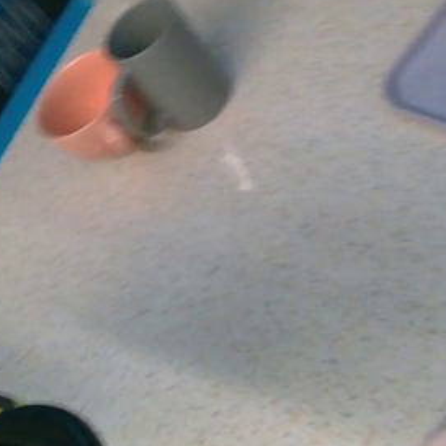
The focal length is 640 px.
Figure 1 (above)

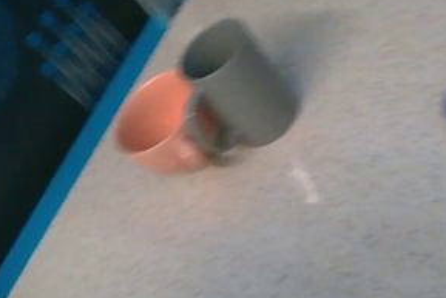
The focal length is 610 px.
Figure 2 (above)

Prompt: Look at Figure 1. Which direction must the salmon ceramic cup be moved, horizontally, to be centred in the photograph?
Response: right

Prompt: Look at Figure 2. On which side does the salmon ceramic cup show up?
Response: left

